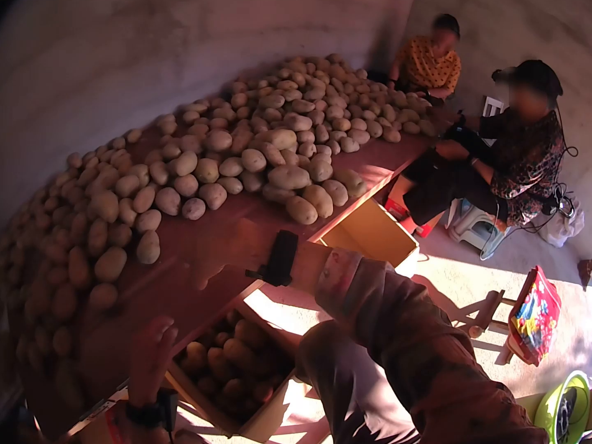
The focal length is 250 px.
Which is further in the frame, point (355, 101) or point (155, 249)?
point (355, 101)

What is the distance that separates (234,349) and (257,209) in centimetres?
36.1

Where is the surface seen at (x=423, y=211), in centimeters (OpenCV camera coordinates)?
(49.5, -4.4, 89.6)

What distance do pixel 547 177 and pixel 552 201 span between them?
0.13 metres

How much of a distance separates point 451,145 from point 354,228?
1.670 ft

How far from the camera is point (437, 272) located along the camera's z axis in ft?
3.26

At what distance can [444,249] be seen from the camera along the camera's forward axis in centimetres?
106.6

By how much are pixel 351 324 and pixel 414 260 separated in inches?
24.12

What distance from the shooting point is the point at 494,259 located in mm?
1060

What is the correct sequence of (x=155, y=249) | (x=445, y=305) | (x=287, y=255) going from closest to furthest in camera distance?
(x=287, y=255) → (x=155, y=249) → (x=445, y=305)

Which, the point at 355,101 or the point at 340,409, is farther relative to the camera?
the point at 355,101

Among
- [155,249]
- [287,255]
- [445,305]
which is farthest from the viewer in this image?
[445,305]

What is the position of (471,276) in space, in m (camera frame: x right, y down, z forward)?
(0.837, 0.263, 0.987)

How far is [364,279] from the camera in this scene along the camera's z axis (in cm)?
24.3

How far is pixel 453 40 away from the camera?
3.360 ft

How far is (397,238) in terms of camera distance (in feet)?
2.68

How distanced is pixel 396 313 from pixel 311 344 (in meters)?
0.18

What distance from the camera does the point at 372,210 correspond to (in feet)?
2.88

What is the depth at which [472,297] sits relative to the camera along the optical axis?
0.92 metres

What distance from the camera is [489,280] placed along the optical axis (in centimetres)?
97.2

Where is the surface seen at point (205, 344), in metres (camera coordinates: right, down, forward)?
(-0.253, 0.324, 0.596)

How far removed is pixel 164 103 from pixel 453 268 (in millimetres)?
1399

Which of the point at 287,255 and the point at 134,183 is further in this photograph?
the point at 134,183
